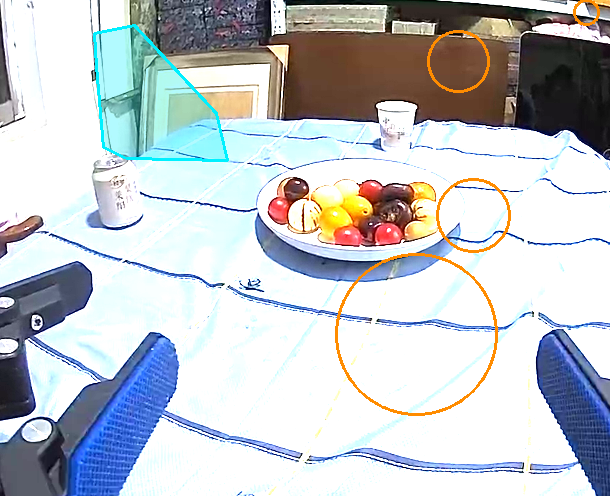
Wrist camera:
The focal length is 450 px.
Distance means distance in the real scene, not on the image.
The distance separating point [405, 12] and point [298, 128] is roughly 936 millimeters.
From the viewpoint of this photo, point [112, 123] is 1758 millimeters away.
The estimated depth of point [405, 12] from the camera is 1514 millimeters.
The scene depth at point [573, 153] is 708 millimeters.
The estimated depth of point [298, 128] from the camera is 946 millimeters.
